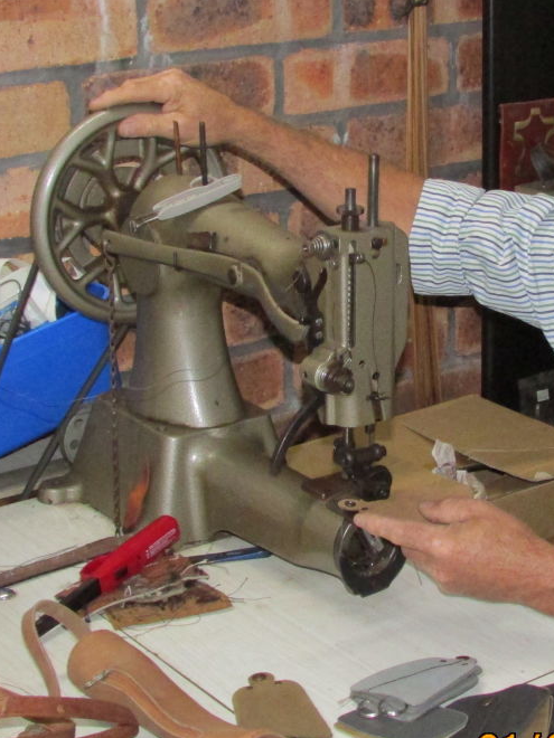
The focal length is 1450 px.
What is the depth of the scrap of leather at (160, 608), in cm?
156.4
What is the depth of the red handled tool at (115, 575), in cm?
160.0
